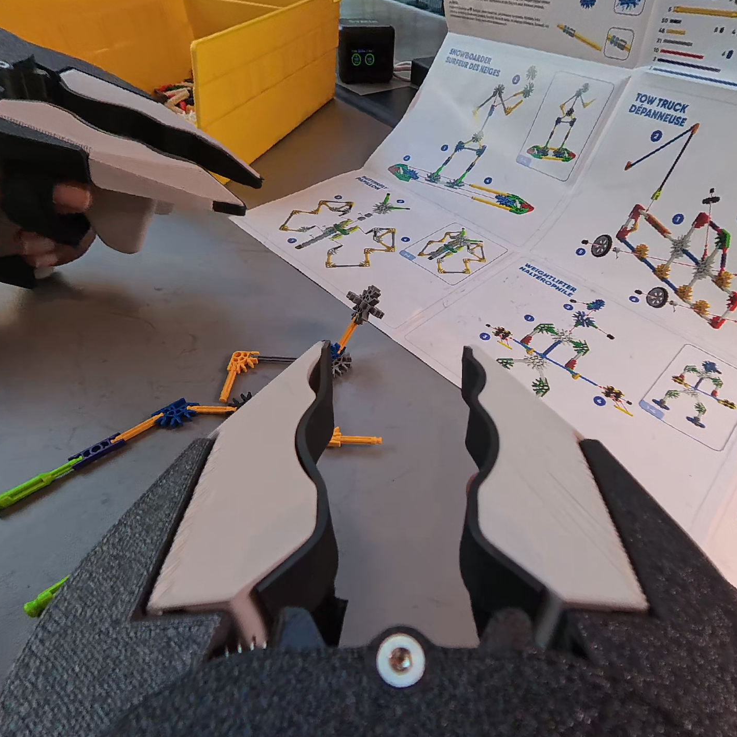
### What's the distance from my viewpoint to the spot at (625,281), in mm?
294 millimeters.

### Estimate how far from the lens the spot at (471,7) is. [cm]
36.6 centimeters.

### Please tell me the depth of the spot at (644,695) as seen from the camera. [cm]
4.4 centimeters.

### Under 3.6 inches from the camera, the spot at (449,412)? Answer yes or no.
No.

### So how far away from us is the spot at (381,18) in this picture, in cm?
429.2 centimeters.

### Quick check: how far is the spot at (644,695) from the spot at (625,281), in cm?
31.2 centimeters.

